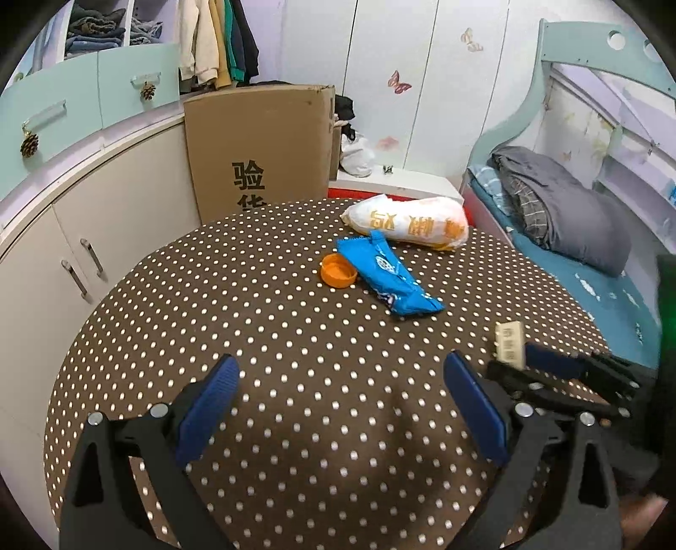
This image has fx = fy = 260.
How much is the distance from the surface at (382, 259) to the surface at (207, 199)? Answer: 79.9 centimeters
Please identify which of the surface at (207, 199) and the surface at (436, 182) is nearest the camera. Answer: the surface at (207, 199)
Between the surface at (353, 130) and the surface at (382, 259), which is at greater depth? Answer: the surface at (353, 130)
